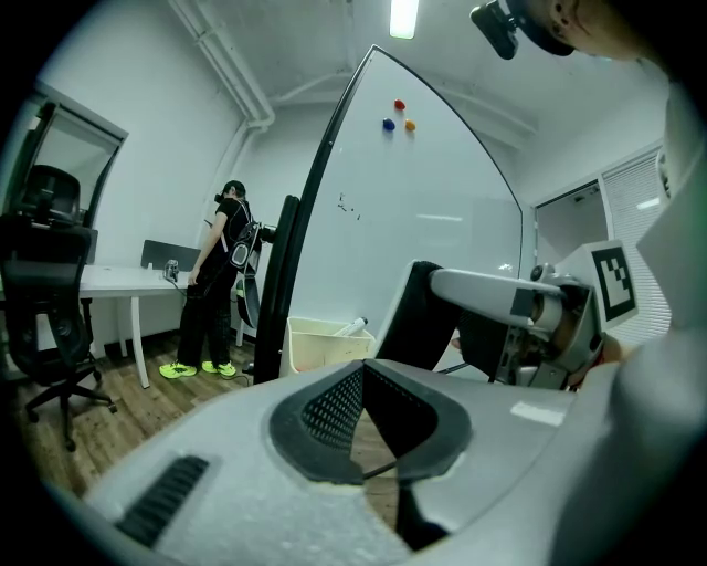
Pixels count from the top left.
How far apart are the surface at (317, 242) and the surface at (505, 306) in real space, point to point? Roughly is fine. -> Somewhere around 23 centimeters.
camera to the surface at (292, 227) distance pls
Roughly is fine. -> 22 centimeters, roughly.
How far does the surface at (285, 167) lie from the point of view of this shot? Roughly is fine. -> 170 centimeters, roughly.
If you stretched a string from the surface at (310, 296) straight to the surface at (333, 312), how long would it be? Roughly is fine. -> Around 4 centimeters.
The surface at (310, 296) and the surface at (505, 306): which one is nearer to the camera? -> the surface at (505, 306)
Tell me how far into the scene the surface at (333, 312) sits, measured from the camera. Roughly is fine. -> About 26 centimeters from the camera.
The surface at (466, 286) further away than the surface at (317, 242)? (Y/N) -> N
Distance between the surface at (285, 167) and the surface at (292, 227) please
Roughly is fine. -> Just about 212 centimeters.
